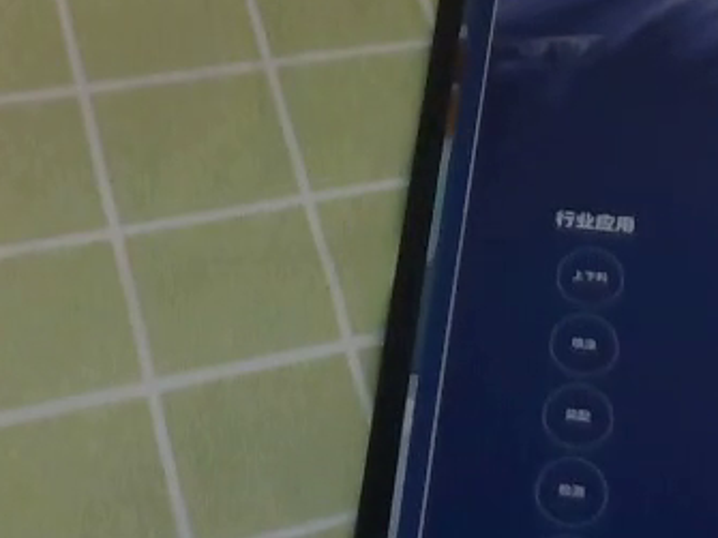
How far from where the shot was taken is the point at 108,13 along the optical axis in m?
0.38

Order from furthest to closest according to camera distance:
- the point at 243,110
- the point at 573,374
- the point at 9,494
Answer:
the point at 243,110
the point at 573,374
the point at 9,494

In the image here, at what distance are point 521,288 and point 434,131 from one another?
56 mm

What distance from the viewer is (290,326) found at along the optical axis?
342 mm

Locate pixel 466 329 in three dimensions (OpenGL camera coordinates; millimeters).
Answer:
(29, -16, -343)

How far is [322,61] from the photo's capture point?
1.255ft

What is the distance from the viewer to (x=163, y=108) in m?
0.36

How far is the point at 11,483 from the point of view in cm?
31.1

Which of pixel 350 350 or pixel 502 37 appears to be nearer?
pixel 350 350

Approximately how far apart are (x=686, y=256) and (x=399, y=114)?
0.303 ft

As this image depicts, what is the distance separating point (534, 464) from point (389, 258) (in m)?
0.07

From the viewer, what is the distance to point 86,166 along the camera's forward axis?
1.157 feet

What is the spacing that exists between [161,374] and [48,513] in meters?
0.04

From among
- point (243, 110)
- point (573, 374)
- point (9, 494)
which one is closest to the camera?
point (9, 494)

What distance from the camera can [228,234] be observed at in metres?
0.35

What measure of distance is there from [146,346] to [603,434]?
0.12 m

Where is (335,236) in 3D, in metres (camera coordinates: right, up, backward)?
(-0.006, 0.009, -0.357)

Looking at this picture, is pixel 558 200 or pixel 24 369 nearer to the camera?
pixel 24 369

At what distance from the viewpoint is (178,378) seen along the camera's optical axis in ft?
1.08

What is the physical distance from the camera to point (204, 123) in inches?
14.38

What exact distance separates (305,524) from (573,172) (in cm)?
12.7

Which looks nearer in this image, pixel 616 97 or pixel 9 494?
pixel 9 494

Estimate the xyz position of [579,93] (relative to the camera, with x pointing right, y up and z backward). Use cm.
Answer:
(6.5, 5.2, -38.1)
